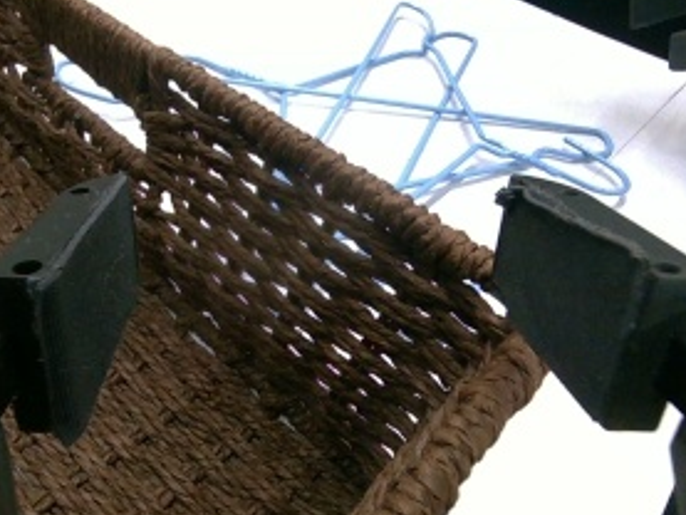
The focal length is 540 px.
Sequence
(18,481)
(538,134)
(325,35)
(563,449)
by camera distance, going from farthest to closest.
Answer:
(325,35) > (538,134) > (563,449) > (18,481)

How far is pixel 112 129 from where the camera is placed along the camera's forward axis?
0.22 metres

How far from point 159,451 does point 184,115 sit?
0.398ft

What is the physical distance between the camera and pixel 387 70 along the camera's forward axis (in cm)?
43.7

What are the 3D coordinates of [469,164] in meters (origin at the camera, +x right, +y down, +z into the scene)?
(0.083, -0.062, 0.370)

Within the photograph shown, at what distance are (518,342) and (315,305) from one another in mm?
78

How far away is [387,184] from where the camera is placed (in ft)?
0.46

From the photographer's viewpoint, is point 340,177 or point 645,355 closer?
point 645,355

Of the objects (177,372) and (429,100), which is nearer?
(177,372)

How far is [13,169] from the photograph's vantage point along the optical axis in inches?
10.55

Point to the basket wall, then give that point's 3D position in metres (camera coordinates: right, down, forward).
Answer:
[278,243], at (-0.021, -0.004, 0.169)

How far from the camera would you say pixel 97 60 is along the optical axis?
0.633ft

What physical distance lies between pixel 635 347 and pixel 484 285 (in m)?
0.05

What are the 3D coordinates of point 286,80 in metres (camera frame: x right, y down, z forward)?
(-0.043, -0.131, 0.396)

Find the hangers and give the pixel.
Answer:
[427, 110]

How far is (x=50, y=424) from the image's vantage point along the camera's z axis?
0.250ft

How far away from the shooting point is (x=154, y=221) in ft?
0.69

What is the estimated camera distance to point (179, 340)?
224 mm

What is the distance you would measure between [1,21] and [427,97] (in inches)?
11.48
